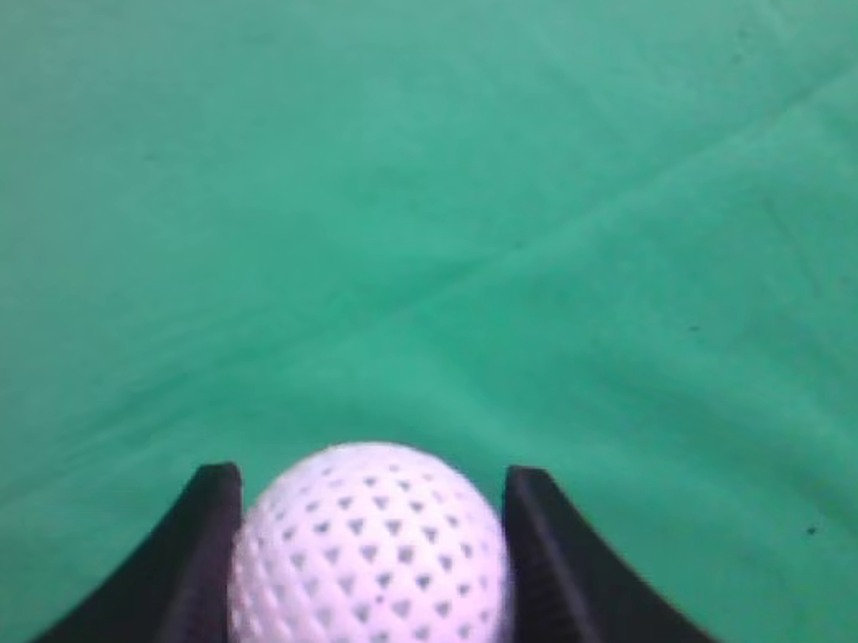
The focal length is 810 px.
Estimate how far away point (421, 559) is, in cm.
9.5
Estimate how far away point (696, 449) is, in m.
0.21
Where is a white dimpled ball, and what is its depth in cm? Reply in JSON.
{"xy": [371, 590], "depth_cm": 9.2}
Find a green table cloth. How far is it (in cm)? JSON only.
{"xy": [181, 209], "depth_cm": 21.2}
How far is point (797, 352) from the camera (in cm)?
20.8
